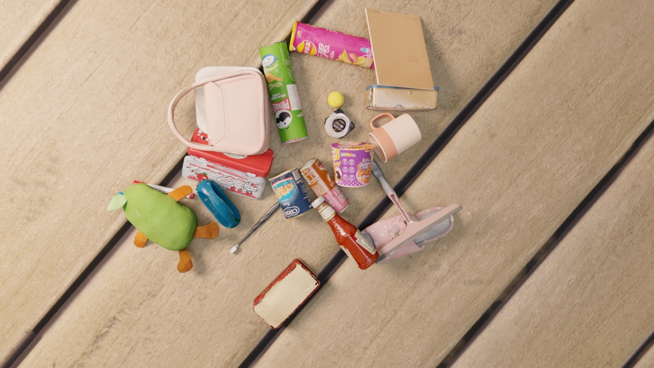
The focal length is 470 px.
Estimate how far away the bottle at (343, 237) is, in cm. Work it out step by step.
Opposite edges: (315, 199), (373, 264)
Physical size parallel to the image plane ≈ 21.1 cm
Size in the image = sqrt((373 - 315)^2 + (264 - 199)^2) = 87 px
Distance from the camera = focal length * physical size / size in the image = 470 * 21.1 / 87 = 114.0 cm
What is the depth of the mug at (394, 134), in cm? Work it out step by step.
Opposite edges: (370, 142), (412, 118)
Physical size parallel to the image plane ≈ 12.2 cm
Size in the image = sqrt((412 - 370)^2 + (142 - 118)^2) = 48 px
Distance from the camera = focal length * physical size / size in the image = 470 * 12.2 / 48 = 119.5 cm
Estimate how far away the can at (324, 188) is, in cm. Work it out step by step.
Opposite edges: (306, 163), (343, 210)
Physical size parallel to the image plane ≈ 15.1 cm
Size in the image = sqrt((343 - 306)^2 + (210 - 163)^2) = 60 px
Distance from the camera = focal length * physical size / size in the image = 470 * 15.1 / 60 = 118.3 cm
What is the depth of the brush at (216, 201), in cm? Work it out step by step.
Opposite edges: (200, 181), (237, 225)
Physical size parallel to the image plane ≈ 13.7 cm
Size in the image = sqrt((237 - 200)^2 + (225 - 181)^2) = 57 px
Distance from the camera = focal length * physical size / size in the image = 470 * 13.7 / 57 = 113.0 cm
